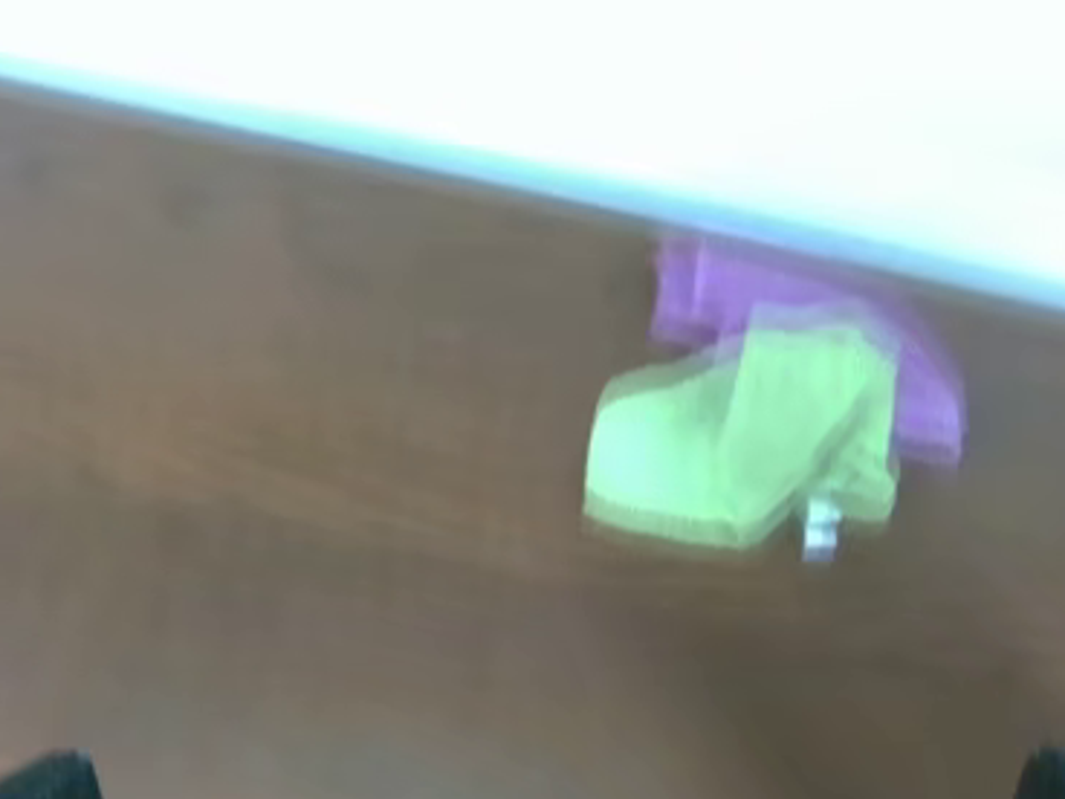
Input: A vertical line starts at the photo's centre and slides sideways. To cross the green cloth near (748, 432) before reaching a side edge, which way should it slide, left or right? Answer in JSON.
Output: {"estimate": "right"}
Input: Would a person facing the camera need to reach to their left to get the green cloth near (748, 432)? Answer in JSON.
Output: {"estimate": "yes"}
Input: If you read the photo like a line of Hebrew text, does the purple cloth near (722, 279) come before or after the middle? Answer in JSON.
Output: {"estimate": "before"}
